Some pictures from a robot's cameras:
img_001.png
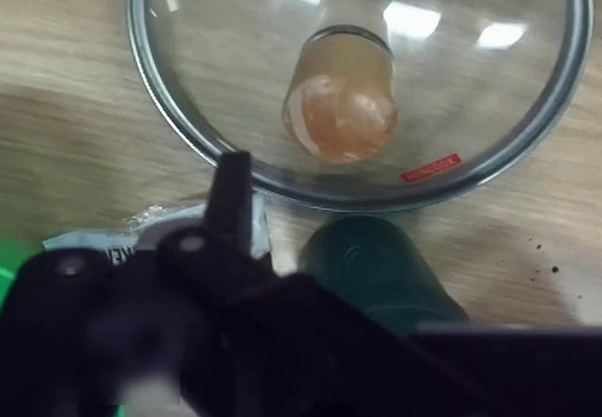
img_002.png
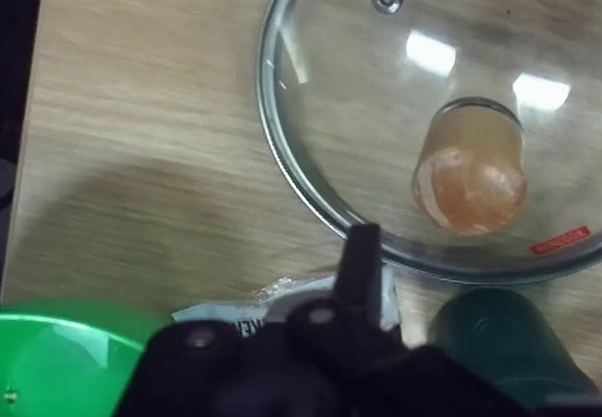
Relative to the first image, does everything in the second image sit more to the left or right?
Right
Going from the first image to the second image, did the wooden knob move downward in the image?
Yes
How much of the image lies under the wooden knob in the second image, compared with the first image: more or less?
Less
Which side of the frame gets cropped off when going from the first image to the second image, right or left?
Right
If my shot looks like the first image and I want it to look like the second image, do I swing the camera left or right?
Left
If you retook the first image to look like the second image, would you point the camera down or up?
Up
